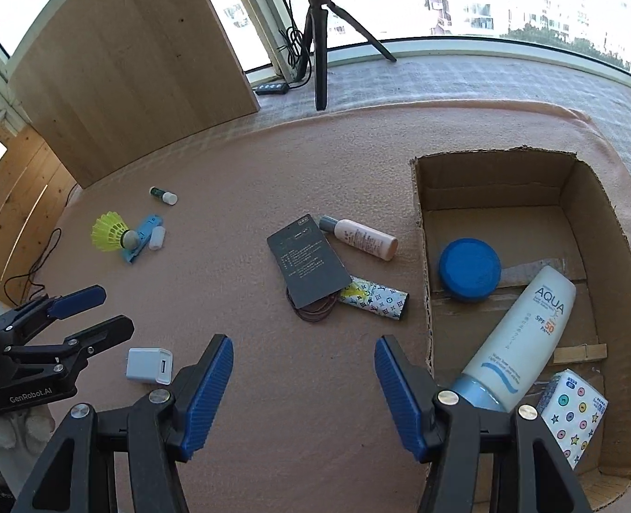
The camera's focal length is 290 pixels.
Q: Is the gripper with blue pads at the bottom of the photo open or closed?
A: The gripper is open.
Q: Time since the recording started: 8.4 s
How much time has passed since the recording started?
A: 8.4 seconds
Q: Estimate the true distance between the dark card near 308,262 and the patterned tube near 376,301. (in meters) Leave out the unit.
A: 0.070
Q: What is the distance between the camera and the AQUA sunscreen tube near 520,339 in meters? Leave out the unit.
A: 0.146
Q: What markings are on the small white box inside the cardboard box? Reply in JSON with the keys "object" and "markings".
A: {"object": "small white box", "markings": "small colorful round shapes and stars"}
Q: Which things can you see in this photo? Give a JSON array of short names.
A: ["cardboard box", "white tube", "round blue object", "small white patterned box", "dark flat box", "pink bottle", "patterned tube", "yellow shuttlecock", "small white and green bottle", "white plug-like block", "black tripod", "wooden board", "gripper fingers", "cables"]
